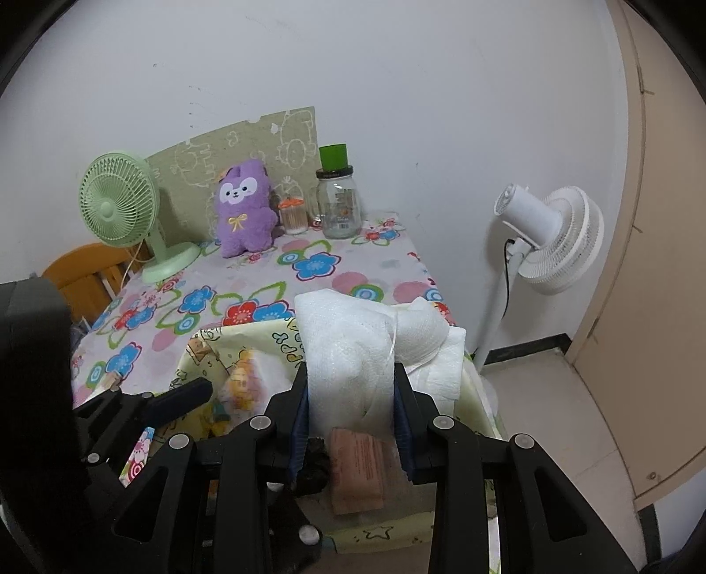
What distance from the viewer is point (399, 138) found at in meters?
0.542

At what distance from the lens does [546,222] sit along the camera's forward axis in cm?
47.4

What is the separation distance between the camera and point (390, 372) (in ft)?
0.303

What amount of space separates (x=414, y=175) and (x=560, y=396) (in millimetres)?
1079

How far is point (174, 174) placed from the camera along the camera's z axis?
1.761 ft

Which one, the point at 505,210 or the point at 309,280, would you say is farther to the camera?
the point at 505,210

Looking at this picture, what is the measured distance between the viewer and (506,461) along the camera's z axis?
60 millimetres

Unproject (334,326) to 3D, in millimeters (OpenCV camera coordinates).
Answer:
(-6, 9, 100)

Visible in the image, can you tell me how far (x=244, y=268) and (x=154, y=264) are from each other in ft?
0.951

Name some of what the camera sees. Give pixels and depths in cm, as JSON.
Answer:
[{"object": "pink packet", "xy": [358, 468], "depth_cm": 17.4}, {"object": "white floor fan", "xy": [543, 239], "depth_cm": 49.8}]

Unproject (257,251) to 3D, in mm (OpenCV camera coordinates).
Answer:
(-194, -108, 537)

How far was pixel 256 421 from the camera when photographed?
7.7cm

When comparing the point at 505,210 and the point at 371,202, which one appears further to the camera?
the point at 371,202

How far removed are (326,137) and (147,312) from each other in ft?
1.738

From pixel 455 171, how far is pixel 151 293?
2.512 feet

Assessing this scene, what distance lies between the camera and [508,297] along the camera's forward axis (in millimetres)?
633

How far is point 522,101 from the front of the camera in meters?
0.458

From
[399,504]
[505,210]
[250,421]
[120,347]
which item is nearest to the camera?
[250,421]
